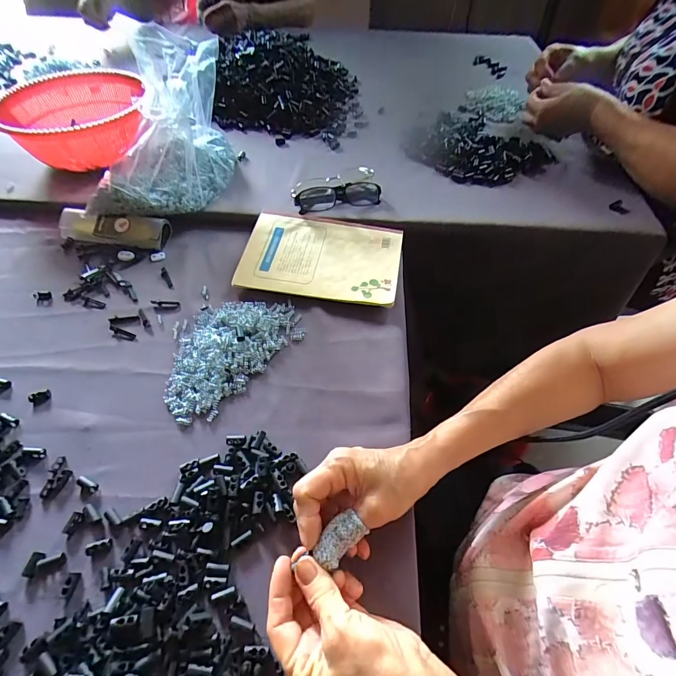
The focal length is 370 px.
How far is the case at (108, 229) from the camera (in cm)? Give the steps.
Opposite edges: (58, 223), (169, 236)
Actual span ~ 16.0 cm
Apparent span = sqrt((169 - 58)**2 + (236 - 223)**2) = 112 px
Depth = focal length * actual span / apparent span = 370 * 16.0 / 112 = 52.9 cm
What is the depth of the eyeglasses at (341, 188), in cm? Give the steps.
Opposite edges: (291, 197), (379, 185)
Actual span ~ 13.2 cm
Apparent span = sqrt((379 - 291)**2 + (197 - 185)**2) = 89 px
Depth = focal length * actual span / apparent span = 370 * 13.2 / 89 = 54.9 cm
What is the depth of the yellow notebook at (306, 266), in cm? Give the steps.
Opposite edges: (244, 248), (399, 271)
Actual span ~ 20.8 cm
Apparent span = sqrt((399 - 244)**2 + (271 - 248)**2) = 157 px
Depth = focal length * actual span / apparent span = 370 * 20.8 / 157 = 49.0 cm
